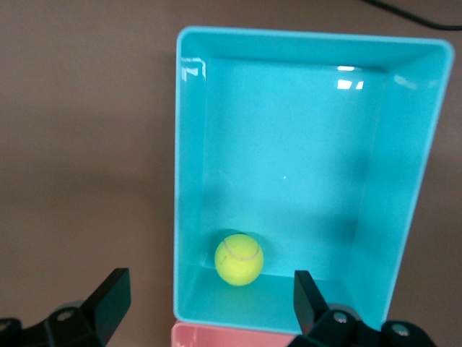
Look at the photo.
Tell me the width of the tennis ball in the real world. about 2.5 inches
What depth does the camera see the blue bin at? about 14.0 inches
